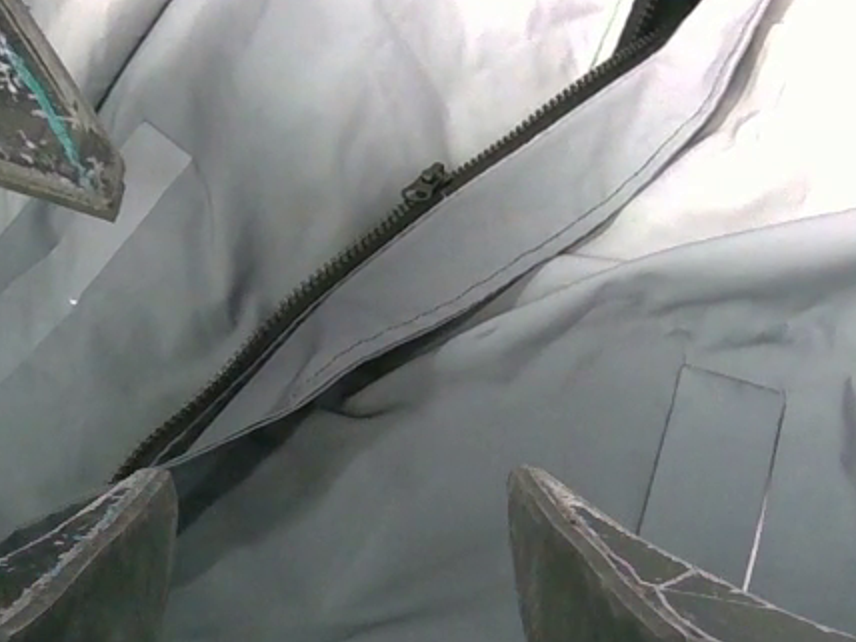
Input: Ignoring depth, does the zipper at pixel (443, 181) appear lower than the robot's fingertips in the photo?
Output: No.
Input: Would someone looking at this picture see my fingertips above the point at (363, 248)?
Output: No.
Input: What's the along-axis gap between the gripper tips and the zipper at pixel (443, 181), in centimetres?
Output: 18.1 cm.
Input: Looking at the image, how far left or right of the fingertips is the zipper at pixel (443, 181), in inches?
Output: 1.4 in to the right, approximately.
